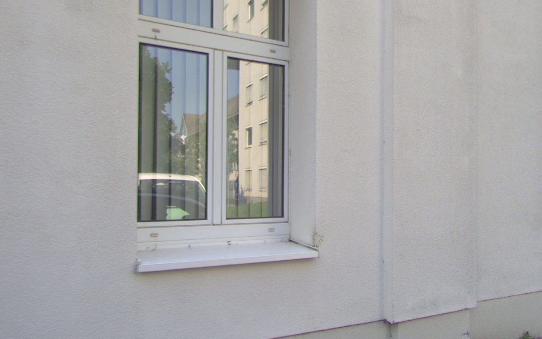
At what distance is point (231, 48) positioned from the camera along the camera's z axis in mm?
3132

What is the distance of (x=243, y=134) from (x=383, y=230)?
1.37 m

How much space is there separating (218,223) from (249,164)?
87 centimetres

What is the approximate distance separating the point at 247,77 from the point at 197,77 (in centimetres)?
64

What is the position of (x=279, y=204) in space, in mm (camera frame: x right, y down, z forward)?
(69, 254, 3265)

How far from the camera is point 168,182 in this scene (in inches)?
136

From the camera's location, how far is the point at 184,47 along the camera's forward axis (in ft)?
10.3

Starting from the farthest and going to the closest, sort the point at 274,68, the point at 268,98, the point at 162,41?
1. the point at 268,98
2. the point at 274,68
3. the point at 162,41

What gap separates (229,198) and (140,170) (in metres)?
0.73

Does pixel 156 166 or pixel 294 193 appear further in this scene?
pixel 156 166

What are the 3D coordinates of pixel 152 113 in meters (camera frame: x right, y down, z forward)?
(-0.90, -0.41, 3.41)

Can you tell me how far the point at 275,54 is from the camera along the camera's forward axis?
3.30 m

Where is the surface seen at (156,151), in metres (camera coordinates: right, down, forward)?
(-0.86, -0.13, 3.37)

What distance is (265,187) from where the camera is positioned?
12.4 feet

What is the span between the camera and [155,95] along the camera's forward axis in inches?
135

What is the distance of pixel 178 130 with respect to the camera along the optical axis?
11.5ft

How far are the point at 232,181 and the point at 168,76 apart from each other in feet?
3.11

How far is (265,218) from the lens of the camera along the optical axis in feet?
10.6

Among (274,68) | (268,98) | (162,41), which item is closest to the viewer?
(162,41)

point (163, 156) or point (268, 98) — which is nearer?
point (163, 156)

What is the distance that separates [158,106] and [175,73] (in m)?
0.28

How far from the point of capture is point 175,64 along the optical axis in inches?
138
